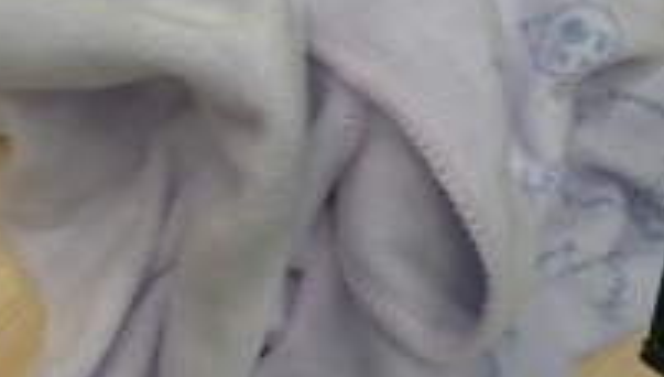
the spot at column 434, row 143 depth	15.5 cm
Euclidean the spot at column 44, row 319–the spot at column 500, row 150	12.9 cm
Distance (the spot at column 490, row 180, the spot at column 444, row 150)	1.2 cm
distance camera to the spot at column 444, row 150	15.5 cm
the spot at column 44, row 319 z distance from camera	19.4 cm
